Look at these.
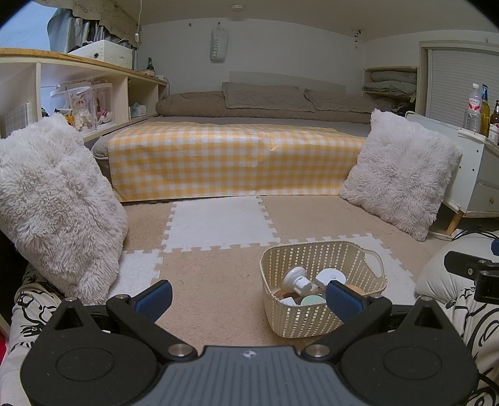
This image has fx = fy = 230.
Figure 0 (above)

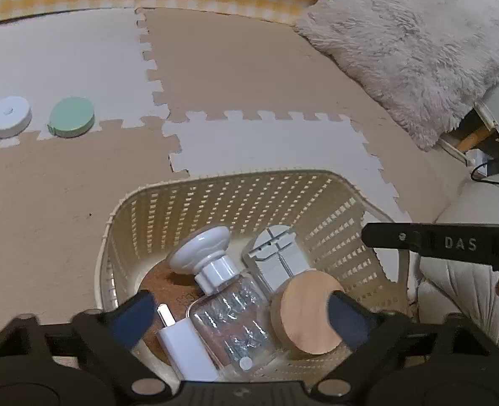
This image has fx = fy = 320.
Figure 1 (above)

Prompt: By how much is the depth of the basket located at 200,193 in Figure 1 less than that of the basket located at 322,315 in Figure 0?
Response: 9.4 cm

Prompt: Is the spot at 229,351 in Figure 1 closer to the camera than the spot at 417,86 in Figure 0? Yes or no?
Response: Yes

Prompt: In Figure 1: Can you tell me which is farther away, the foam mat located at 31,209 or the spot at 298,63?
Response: The spot at 298,63

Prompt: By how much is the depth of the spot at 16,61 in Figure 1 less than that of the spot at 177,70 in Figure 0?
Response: 134.1 cm

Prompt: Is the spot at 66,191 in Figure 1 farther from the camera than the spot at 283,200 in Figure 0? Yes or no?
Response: No

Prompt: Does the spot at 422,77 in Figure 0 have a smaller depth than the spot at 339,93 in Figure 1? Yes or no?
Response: No

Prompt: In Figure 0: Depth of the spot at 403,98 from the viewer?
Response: ~145.9 cm

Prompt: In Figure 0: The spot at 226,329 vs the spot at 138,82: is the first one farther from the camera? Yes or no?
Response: No

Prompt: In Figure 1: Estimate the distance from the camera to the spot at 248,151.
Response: ~35.4 cm

